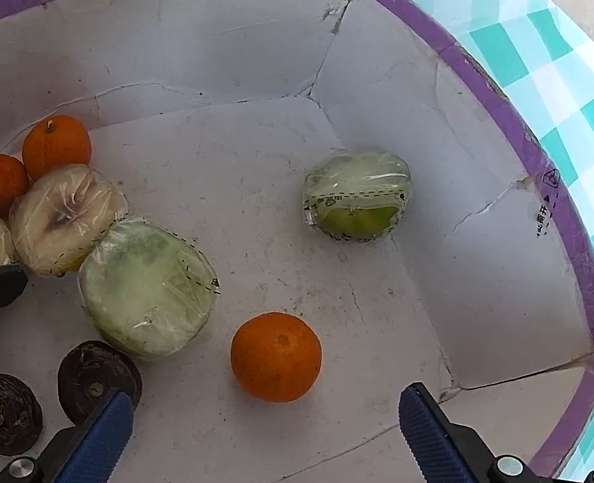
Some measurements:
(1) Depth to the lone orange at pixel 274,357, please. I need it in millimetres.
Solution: About 149 mm
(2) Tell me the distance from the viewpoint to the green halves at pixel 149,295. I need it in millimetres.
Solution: About 147 mm
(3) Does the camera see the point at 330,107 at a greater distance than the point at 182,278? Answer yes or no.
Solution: Yes
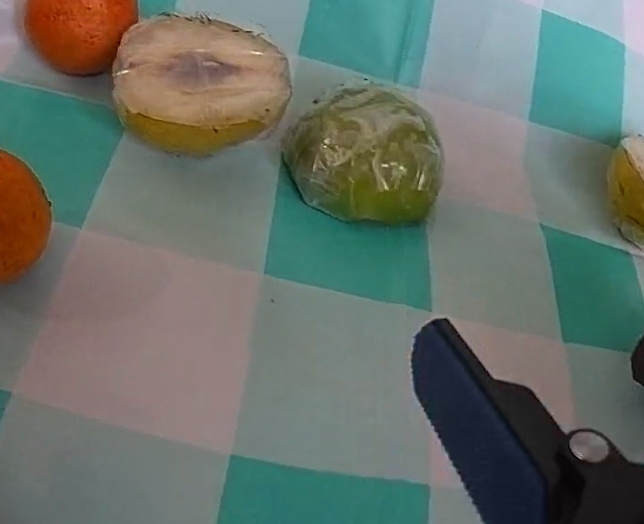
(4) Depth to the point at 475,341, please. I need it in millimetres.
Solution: About 187 mm
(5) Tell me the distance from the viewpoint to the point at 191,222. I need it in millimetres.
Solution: About 178 mm
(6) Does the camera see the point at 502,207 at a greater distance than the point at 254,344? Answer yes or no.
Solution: Yes
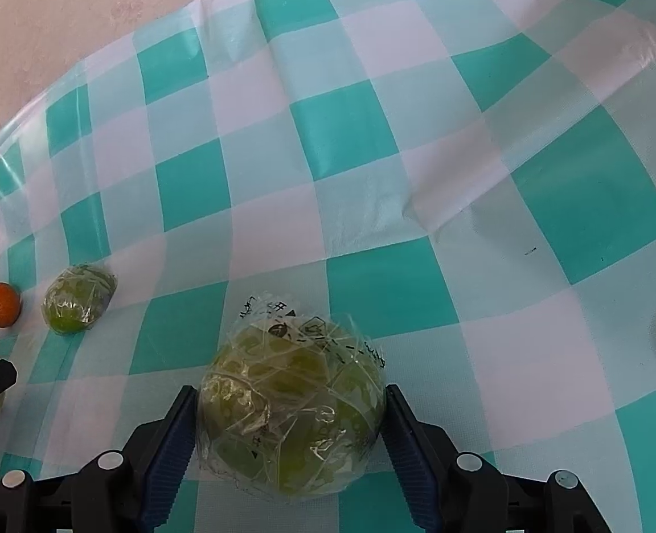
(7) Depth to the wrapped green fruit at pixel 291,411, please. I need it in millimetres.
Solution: About 83 mm
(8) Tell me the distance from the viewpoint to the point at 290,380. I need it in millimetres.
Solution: About 87 mm
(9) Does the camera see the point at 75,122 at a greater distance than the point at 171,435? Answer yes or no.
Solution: Yes
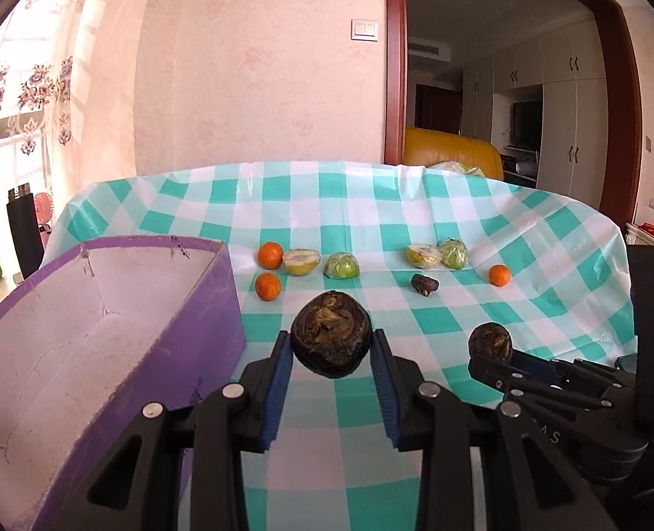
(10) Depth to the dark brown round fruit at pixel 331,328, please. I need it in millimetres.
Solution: About 112 mm
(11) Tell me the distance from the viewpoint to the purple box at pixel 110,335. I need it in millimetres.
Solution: About 277 mm
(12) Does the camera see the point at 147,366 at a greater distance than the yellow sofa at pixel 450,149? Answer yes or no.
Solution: No
